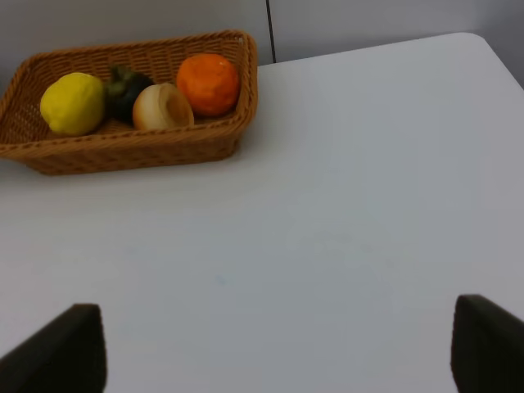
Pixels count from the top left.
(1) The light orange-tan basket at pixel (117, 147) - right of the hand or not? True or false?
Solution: false
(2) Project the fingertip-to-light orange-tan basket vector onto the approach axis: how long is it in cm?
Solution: The axial distance from the jaws to the light orange-tan basket is 38.3 cm.
